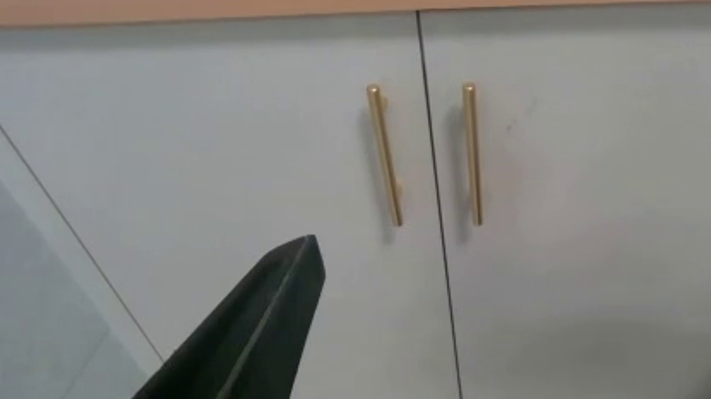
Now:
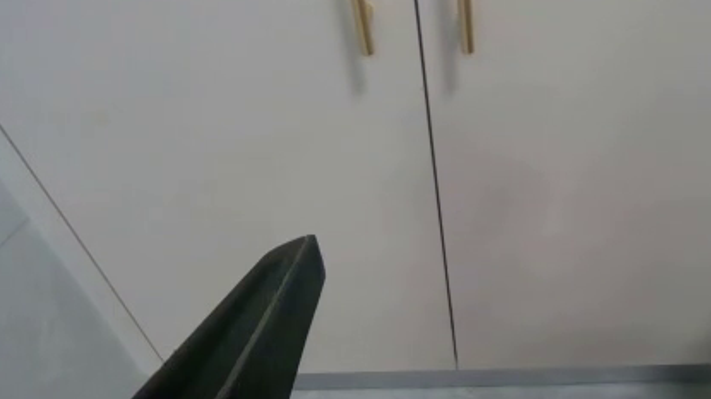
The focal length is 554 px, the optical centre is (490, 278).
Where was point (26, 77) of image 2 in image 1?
[121, 235]
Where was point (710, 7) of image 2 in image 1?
[671, 186]
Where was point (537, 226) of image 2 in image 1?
[533, 332]
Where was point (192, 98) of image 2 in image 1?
[253, 247]
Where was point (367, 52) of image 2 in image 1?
[397, 222]
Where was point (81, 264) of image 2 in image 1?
[149, 361]
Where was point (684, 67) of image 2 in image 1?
[652, 225]
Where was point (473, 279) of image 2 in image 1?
[480, 370]
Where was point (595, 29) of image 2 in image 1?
[579, 201]
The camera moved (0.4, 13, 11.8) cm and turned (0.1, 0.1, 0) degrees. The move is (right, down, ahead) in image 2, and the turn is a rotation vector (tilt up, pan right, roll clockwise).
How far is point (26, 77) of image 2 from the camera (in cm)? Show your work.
Same point in image 1: (121, 235)
Lens distortion: too large to triangulate
Estimated depth ~ 47.2 cm
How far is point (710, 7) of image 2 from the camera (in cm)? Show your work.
Same point in image 1: (671, 186)
Lens distortion: small
Corrected for the turn = (671, 186) rotated by (-0.1, -0.1, 0) degrees = (670, 187)
Parallax in y = 187 - 7 = 180 px
Pixels from centre = 187 - 278 = -91 px
Depth = (focal length * move down - pixels from centre * move ahead) / parallax = (554 * 13 - (-91) * 11.8) / 180 = (7202 - (-1073.8)) / 180 = 8275.8 / 180 = 46.0 cm
